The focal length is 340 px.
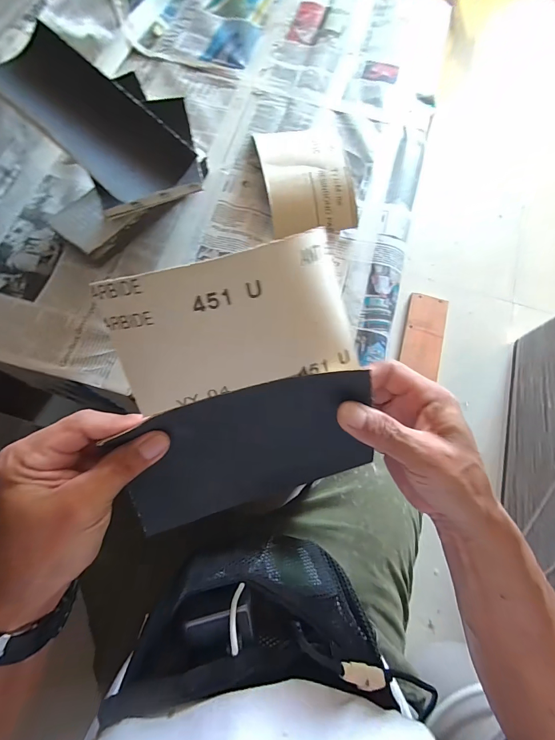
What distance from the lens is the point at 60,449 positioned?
0.212m

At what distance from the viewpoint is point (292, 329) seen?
0.729ft

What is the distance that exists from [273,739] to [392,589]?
294 millimetres

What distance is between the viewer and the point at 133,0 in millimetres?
496

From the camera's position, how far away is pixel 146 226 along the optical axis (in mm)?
408

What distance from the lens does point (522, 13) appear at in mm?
1412

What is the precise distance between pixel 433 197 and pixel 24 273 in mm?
1186

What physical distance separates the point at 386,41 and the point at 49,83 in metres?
0.501

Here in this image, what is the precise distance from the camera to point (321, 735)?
21.0 cm

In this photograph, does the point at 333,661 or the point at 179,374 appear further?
the point at 333,661

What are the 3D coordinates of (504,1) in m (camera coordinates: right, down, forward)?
(0.950, -1.542, 1.422)

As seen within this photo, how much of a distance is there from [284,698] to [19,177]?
0.573m

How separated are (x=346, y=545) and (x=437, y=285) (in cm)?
79.8

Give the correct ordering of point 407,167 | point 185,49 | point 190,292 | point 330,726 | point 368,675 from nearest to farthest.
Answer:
point 190,292 < point 330,726 < point 368,675 < point 407,167 < point 185,49

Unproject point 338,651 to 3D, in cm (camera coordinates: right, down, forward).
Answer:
(4.9, 22.7, 27.4)

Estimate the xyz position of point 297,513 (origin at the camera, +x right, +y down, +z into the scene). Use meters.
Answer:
(0.029, 0.210, 0.498)

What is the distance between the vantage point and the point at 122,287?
0.630 feet

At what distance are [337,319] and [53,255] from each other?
354mm

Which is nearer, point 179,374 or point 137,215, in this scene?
point 179,374

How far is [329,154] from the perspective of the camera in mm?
413

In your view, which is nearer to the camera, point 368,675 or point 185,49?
point 368,675

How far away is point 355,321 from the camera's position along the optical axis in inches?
14.95

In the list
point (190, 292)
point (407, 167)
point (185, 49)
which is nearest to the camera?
point (190, 292)
